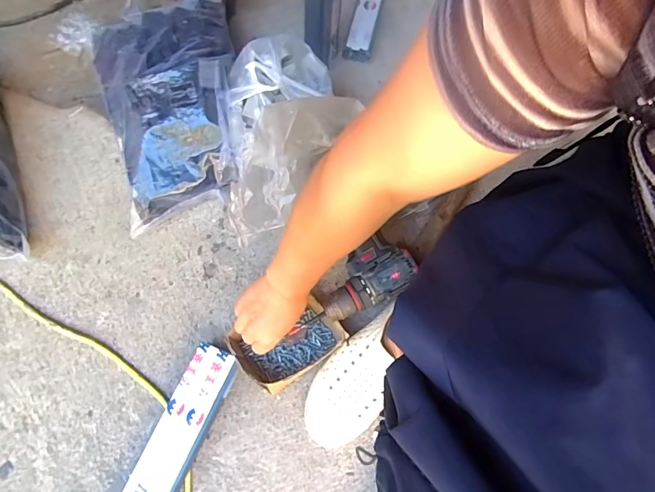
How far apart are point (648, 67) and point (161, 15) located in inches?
28.36

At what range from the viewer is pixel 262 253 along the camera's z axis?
654mm

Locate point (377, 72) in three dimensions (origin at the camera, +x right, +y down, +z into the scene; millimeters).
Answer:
(89, -309, 739)

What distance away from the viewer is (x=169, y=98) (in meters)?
0.608

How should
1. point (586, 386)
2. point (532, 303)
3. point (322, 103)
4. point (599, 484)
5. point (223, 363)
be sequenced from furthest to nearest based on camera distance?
point (223, 363) → point (322, 103) → point (532, 303) → point (586, 386) → point (599, 484)

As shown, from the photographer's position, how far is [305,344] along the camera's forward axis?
0.597 metres

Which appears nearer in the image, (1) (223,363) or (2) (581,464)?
(2) (581,464)

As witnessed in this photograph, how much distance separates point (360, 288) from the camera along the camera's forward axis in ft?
1.796

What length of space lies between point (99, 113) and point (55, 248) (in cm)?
25.0

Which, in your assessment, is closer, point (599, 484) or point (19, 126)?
point (599, 484)

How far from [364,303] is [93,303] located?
41.7 cm

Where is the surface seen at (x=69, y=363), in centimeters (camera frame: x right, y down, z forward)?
(-37.9, 17.2, 60.8)

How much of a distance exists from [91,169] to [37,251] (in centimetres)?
15.8

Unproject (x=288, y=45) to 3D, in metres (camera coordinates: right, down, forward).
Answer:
(-0.058, -0.304, 0.631)

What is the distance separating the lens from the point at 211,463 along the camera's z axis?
0.568 metres

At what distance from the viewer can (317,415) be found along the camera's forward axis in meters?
0.551

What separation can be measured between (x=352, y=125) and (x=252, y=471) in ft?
1.607

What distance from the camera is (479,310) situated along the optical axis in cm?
24.0

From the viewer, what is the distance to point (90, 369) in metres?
0.603

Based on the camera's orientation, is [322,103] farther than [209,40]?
No

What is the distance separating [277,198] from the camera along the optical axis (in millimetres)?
557

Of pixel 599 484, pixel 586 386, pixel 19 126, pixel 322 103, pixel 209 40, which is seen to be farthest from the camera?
pixel 19 126

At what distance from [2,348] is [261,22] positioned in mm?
716
